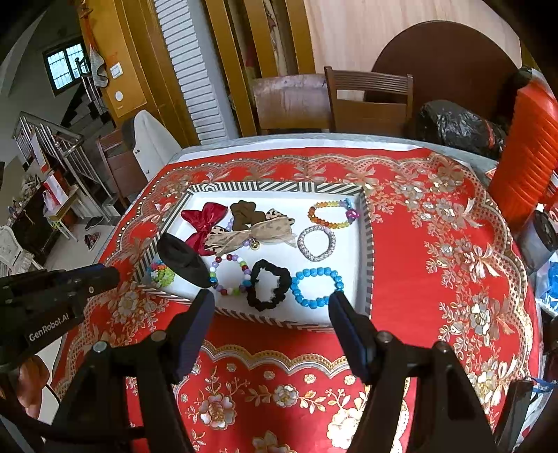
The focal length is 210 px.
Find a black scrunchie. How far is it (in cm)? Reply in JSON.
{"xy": [281, 273], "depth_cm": 28.0}
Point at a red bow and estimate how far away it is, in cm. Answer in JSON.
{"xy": [204, 219], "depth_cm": 35.1}
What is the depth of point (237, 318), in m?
0.254
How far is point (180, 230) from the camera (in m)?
0.377
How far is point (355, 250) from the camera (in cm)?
28.6
